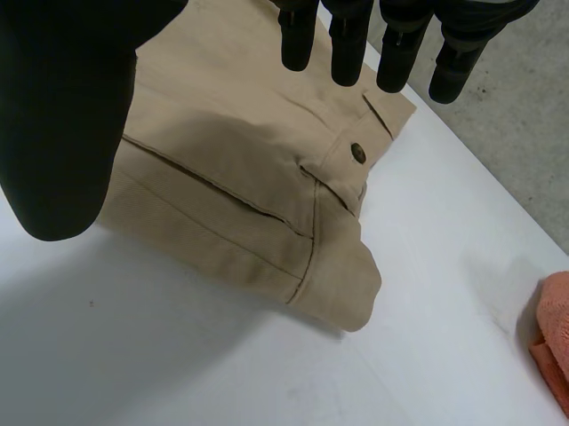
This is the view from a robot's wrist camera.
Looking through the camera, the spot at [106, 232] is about 14.8 cm away.
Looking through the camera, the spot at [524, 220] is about 54.1 cm away.
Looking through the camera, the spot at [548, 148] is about 54.9 cm away.
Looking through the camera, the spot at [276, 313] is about 17.3 cm away.
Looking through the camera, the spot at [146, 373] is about 12.5 cm away.
